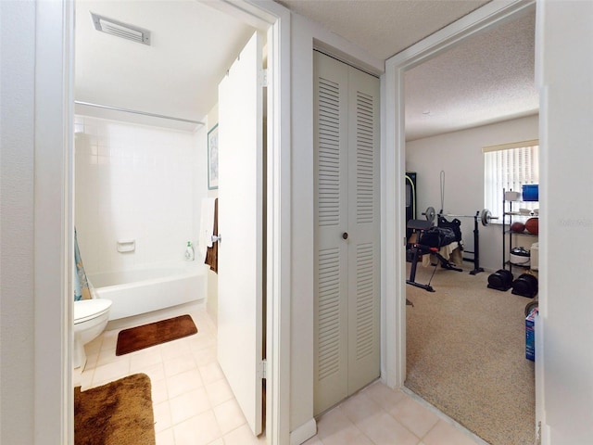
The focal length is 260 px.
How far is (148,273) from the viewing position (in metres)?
3.12

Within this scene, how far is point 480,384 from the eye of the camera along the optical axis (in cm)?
171

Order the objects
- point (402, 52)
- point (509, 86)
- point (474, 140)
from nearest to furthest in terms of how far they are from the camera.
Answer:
point (402, 52) → point (509, 86) → point (474, 140)

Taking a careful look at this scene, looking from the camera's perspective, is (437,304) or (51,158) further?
(437,304)

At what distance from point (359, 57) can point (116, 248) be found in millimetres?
3164

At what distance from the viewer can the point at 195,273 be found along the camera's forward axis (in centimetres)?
288

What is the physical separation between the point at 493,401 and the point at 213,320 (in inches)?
90.7

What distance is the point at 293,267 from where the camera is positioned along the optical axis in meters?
1.29

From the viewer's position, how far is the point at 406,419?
1.45 metres

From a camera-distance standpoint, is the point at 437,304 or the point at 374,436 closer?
the point at 374,436

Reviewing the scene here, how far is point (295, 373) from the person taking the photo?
4.28 ft

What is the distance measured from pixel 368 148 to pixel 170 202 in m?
2.67

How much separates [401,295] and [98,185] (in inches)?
129

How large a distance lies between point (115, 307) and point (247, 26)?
99.3 inches

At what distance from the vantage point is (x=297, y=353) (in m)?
1.31

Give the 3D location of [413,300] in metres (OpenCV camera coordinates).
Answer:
(1.40, 0.94, 3.05)

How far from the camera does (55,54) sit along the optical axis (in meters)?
0.79

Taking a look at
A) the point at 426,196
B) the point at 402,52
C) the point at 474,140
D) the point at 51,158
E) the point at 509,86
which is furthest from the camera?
the point at 426,196

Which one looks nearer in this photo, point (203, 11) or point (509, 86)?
point (203, 11)

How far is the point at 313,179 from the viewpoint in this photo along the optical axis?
1.39m

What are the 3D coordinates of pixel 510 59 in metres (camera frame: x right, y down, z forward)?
(1.79, -1.36, 2.14)

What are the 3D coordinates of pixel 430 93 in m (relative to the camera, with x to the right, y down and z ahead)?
(1.47, -1.42, 2.81)

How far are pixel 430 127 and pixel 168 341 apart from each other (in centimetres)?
461
